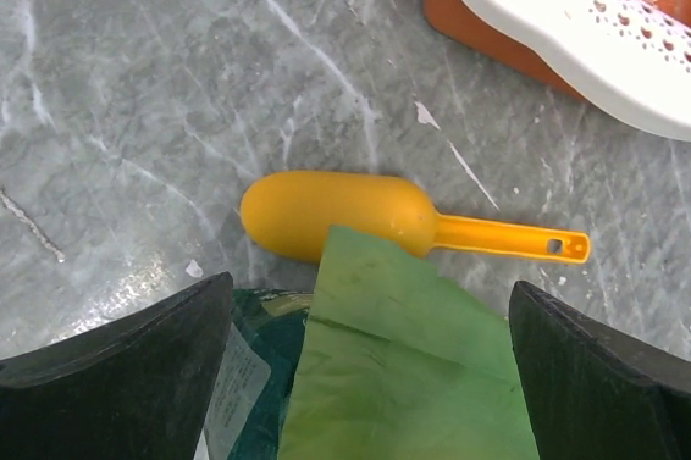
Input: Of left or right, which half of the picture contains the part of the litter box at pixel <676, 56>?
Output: Right.
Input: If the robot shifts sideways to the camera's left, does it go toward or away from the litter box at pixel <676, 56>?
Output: Away from.
